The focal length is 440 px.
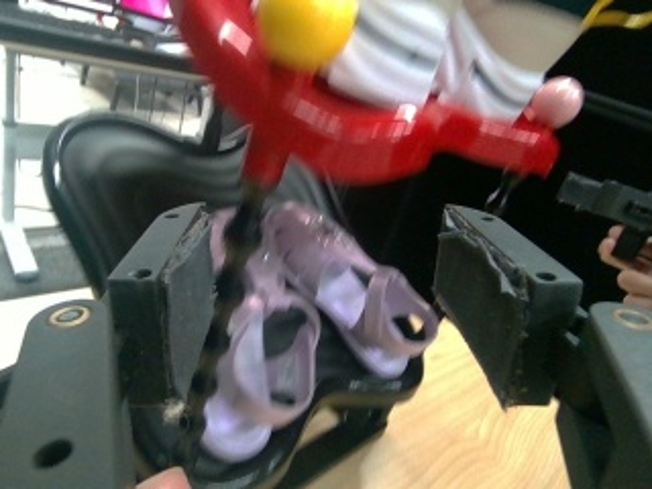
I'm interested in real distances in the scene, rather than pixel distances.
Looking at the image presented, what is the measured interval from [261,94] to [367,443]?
0.385 meters

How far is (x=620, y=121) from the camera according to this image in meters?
1.137

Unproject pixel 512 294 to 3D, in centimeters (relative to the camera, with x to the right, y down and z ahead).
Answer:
(3.3, 0.9, 8.2)

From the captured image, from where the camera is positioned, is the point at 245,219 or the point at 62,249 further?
the point at 62,249

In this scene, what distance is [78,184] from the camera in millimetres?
299

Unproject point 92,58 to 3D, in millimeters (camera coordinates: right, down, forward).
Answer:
(-506, -405, 916)

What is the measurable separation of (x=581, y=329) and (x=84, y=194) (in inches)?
12.24

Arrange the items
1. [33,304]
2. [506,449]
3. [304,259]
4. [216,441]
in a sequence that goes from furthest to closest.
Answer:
[506,449], [33,304], [304,259], [216,441]

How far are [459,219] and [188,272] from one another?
6.1cm

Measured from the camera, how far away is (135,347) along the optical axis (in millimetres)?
75

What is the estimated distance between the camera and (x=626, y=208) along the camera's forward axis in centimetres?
32.2

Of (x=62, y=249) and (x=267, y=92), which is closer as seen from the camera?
(x=267, y=92)

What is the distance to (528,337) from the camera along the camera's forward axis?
8.1 cm

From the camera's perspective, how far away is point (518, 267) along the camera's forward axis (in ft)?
0.269

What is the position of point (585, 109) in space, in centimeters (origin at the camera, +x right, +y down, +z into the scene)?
(66.7, -35.0, 117.8)

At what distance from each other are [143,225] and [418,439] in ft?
1.162

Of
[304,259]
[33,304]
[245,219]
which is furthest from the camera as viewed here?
[33,304]

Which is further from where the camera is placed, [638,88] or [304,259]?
[638,88]

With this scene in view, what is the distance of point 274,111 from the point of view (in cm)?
14.7

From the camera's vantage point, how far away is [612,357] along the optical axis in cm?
6.6

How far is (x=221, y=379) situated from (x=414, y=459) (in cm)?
28.8

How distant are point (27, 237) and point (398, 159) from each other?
1757 mm

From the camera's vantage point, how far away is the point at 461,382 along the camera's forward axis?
0.585 m
